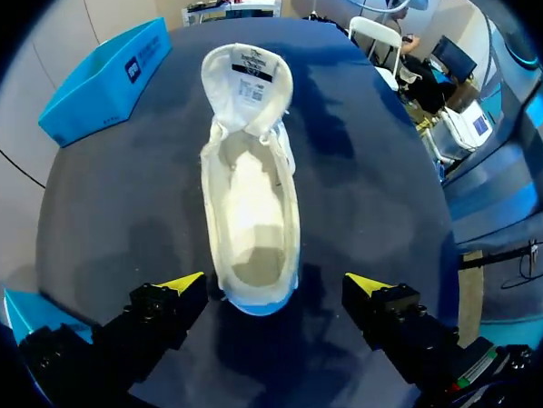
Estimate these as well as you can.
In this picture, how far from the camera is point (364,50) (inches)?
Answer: 48.2
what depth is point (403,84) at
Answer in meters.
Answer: 1.344
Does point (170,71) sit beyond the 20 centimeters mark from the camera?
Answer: yes
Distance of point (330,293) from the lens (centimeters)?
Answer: 21.4
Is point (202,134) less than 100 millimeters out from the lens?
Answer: no
